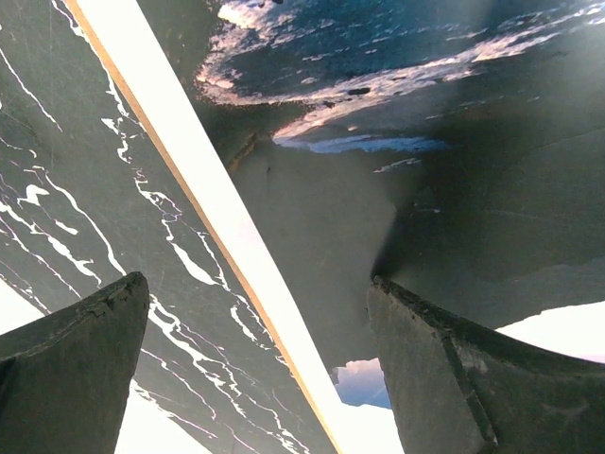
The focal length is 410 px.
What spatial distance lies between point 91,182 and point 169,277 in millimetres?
57

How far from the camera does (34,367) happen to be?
0.231ft

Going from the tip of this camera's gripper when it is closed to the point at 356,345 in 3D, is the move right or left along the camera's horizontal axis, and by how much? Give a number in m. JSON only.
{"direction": "right", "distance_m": 0.040}

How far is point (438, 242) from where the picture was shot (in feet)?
0.436

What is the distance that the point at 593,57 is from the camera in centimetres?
9.0

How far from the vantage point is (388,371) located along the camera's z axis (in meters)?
0.129

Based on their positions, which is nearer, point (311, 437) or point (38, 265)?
point (38, 265)

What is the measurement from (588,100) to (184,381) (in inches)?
10.12

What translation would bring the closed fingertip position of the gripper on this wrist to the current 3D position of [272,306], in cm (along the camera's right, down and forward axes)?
(0.3, 1.6, 3.2)

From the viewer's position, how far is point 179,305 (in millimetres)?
202

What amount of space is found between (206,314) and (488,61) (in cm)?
16.0

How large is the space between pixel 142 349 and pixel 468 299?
0.195 m

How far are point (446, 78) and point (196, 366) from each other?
0.213 metres

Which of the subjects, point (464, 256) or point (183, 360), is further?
point (183, 360)

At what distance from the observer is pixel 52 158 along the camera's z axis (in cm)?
15.2

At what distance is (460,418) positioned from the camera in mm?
83

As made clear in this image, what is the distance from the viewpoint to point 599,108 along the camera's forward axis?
9.7 centimetres

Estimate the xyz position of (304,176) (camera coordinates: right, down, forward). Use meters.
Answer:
(0.000, -0.016, 0.128)

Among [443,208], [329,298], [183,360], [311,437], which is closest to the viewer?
[443,208]

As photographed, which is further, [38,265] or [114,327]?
[38,265]

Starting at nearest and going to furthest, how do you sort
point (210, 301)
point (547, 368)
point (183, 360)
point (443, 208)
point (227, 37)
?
point (547, 368) → point (227, 37) → point (443, 208) → point (210, 301) → point (183, 360)

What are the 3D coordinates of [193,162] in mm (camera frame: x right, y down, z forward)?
(-37, -22, 136)

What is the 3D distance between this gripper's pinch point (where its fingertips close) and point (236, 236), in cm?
1.9

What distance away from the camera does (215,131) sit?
4.90 inches

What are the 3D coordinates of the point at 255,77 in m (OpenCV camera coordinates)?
(-0.013, -0.040, 0.109)

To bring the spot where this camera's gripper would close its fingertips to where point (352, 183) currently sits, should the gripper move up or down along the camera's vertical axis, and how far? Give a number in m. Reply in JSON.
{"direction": "up", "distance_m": 0.032}

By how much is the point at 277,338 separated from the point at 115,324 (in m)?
0.099
